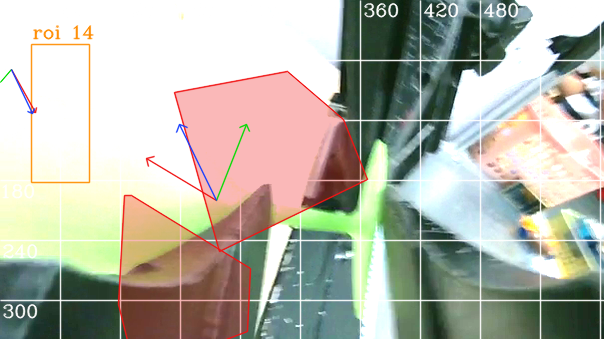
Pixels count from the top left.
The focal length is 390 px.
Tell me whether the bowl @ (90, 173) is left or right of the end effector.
Left
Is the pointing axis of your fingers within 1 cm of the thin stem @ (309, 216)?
No
